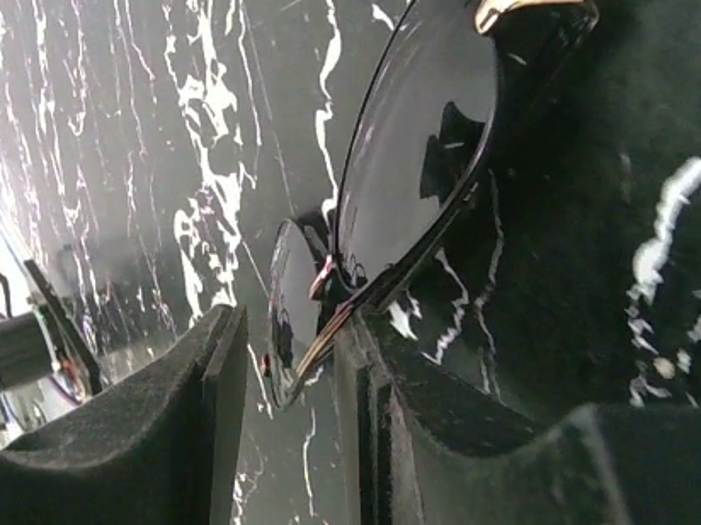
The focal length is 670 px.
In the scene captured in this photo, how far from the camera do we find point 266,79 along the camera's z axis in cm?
18.7

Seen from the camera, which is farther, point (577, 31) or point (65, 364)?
point (65, 364)

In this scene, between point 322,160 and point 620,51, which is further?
point 322,160

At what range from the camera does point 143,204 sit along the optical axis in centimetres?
30.8

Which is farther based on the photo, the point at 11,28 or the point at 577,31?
the point at 11,28

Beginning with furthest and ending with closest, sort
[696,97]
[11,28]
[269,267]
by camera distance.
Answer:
[11,28]
[269,267]
[696,97]

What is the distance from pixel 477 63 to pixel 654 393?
0.06 metres

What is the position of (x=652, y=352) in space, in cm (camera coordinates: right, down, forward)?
(5.0, 1.5, 11.6)

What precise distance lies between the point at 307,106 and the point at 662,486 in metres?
0.15

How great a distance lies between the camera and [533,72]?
0.372ft

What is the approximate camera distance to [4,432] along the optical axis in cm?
83.8

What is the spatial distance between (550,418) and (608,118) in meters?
0.06

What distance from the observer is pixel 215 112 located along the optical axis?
0.22 metres

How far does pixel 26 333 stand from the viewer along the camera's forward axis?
575mm

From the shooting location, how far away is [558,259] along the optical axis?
12.5 centimetres

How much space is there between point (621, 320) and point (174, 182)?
19.5 cm

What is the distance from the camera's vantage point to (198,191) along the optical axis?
250 millimetres

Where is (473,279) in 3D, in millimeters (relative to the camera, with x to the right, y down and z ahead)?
(26, 3, 145)

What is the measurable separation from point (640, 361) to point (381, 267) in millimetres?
51

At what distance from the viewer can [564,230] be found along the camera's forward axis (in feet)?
0.40

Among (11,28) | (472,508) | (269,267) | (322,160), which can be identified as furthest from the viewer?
(11,28)

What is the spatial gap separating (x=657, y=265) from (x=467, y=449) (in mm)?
60

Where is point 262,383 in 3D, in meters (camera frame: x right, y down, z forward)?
(-0.033, 0.045, 0.254)
